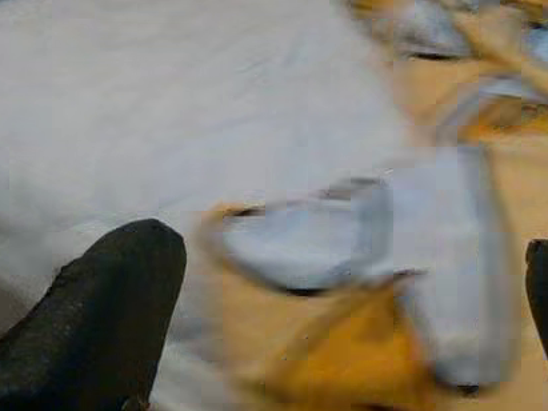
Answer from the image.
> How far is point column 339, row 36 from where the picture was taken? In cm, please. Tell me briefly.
The depth of point column 339, row 36 is 66.6 cm.
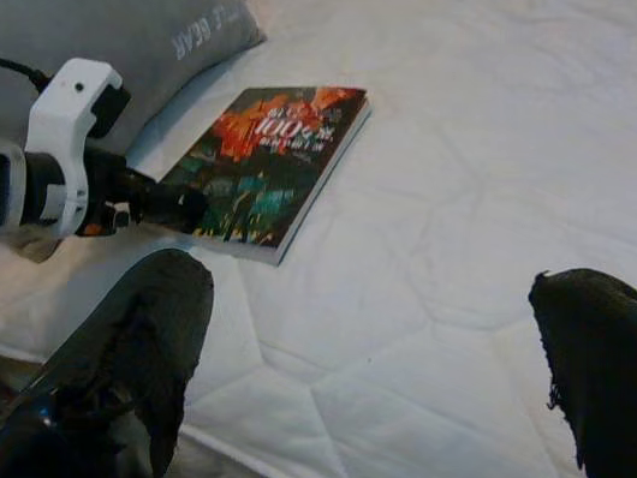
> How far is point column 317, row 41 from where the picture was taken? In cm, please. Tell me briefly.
The depth of point column 317, row 41 is 60.4 cm.
